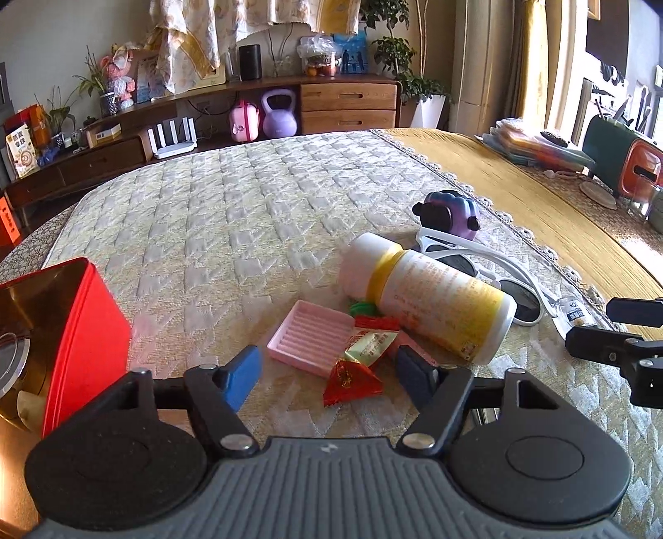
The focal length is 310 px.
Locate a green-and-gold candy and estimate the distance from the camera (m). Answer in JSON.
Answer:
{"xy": [369, 347], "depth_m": 0.157}

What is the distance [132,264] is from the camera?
245 millimetres

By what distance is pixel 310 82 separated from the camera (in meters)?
1.280

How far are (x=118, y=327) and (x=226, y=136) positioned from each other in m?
1.643

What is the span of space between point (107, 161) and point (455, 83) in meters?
1.980

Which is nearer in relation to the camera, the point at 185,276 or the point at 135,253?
the point at 185,276

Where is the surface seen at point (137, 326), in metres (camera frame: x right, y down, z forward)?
(-0.138, 0.037, 0.193)

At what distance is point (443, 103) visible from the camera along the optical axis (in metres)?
1.479

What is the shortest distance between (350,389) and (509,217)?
0.272m

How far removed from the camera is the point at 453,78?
1425mm

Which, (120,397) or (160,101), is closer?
(120,397)

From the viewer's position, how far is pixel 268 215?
0.298 metres

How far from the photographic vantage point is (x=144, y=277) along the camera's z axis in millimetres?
232

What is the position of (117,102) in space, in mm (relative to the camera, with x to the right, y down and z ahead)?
(-1162, -958, 1215)

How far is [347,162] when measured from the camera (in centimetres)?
39.9

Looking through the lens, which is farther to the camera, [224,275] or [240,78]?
[240,78]

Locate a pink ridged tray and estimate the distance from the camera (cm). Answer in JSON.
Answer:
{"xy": [307, 336], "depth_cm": 18.4}

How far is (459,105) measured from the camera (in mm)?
1470

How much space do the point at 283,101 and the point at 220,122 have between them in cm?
45.0
